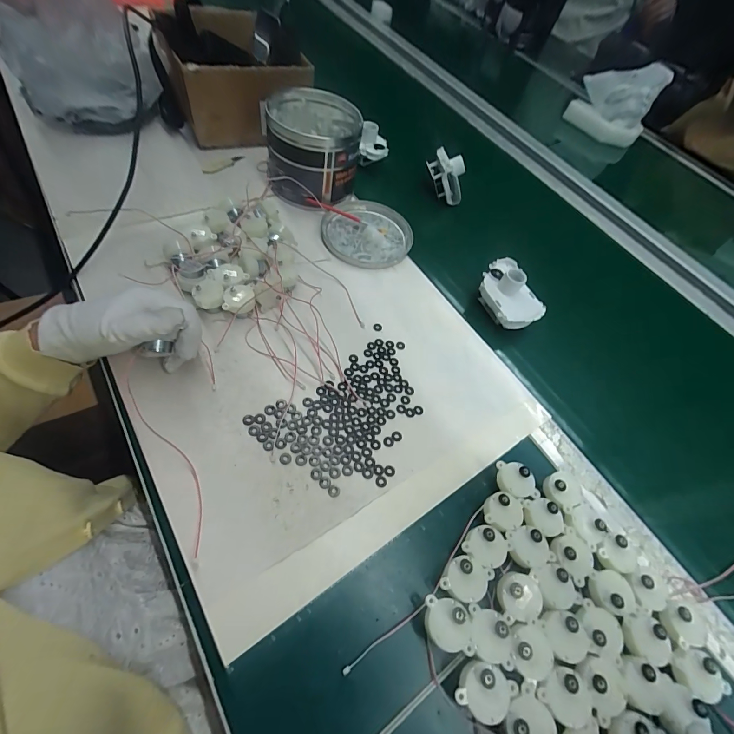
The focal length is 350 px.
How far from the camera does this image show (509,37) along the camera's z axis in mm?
1214

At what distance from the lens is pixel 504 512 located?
0.306m

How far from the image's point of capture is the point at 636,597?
0.947ft

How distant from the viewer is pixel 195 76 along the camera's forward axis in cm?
43.8

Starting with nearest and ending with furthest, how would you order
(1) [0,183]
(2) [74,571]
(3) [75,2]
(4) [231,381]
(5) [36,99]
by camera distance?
(2) [74,571] → (4) [231,381] → (3) [75,2] → (5) [36,99] → (1) [0,183]

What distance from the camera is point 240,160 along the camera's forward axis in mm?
535

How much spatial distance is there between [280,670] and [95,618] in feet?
0.429

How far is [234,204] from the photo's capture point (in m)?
0.449

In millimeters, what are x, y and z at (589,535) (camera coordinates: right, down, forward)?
(201, 152, 310)

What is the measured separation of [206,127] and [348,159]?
212 mm

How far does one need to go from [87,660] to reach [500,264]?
55.4cm

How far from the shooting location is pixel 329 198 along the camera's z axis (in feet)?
1.667

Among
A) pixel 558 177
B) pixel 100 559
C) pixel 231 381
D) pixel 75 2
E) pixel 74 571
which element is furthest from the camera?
pixel 558 177

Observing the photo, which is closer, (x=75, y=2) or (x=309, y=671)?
(x=309, y=671)

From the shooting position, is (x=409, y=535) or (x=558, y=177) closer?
(x=409, y=535)

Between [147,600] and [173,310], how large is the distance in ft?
0.781

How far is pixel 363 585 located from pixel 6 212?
1.623 meters

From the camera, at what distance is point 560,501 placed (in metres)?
0.325

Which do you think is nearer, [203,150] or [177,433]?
[177,433]

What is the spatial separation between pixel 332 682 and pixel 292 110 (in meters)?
0.657

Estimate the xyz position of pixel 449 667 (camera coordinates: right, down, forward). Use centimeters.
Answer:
(6.3, 22.9, 26.2)

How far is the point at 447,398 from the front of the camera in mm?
386

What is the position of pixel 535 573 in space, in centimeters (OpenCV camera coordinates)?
(13.9, 17.1, 28.5)
